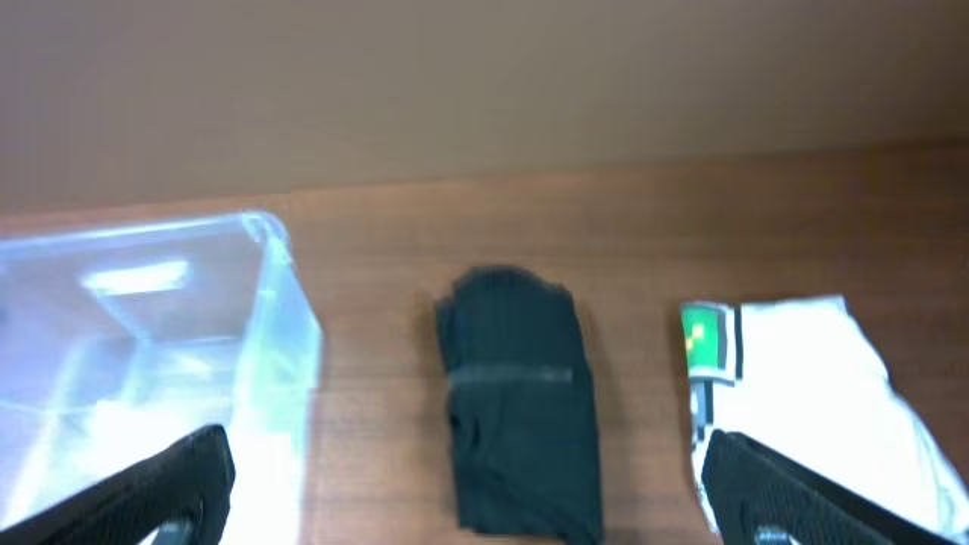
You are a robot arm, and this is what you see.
- Is the white garment at [845, 429] down or up from the black garment at [509, 333] as it appears in the image?
- Down.
- To line up with the gripper, should the white garment at [845, 429] travel right or left across the picture?
- Left.
- Keeping the white garment at [845, 429] where it is, which way must the black garment at [509, 333] be moved to reach it, right or left?
- Right.
